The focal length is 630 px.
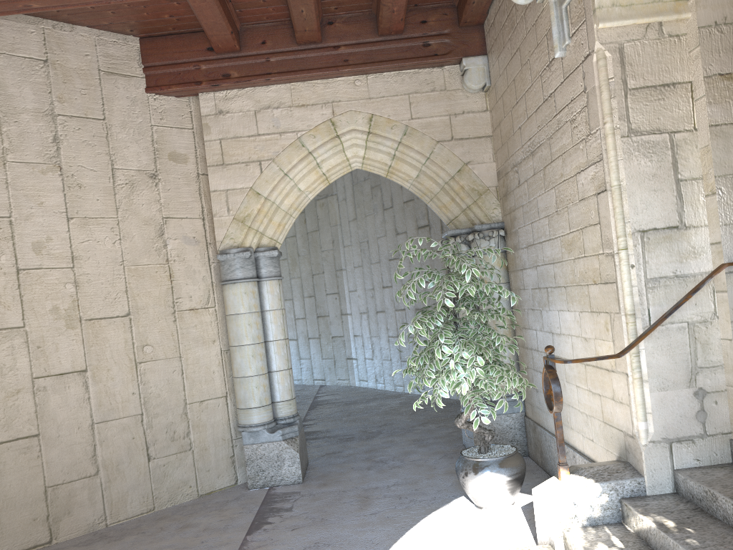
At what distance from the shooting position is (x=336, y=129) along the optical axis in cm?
469

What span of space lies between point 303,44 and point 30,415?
3.08 metres

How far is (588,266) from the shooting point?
3.09 meters

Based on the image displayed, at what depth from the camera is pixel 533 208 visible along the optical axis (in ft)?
12.7

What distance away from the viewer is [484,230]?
4666mm

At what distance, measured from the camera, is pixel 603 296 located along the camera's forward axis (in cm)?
294

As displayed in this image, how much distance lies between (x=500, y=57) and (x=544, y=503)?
290 centimetres

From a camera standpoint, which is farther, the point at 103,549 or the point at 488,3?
the point at 488,3

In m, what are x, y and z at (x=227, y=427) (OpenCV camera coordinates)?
(-1.05, 0.93, 4.79)

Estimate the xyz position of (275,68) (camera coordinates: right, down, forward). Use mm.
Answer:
(-651, -1698, 4561)

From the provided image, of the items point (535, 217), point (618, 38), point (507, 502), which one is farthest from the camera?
point (535, 217)

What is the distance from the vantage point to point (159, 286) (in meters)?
4.51

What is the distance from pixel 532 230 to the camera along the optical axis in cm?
397

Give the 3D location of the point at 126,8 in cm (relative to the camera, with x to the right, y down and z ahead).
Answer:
(-155, -192, 410)

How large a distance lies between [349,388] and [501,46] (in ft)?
20.2

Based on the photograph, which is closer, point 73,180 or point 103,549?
point 103,549

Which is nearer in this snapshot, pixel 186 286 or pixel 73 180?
pixel 73 180

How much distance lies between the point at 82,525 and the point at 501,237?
11.3ft

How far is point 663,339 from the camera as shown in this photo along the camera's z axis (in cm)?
271

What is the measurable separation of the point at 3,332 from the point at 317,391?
6.01 m

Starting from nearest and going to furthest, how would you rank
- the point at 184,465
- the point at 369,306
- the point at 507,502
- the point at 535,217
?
1. the point at 507,502
2. the point at 535,217
3. the point at 184,465
4. the point at 369,306

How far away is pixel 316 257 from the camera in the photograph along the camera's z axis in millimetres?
10051

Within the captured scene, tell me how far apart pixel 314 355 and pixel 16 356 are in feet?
21.7
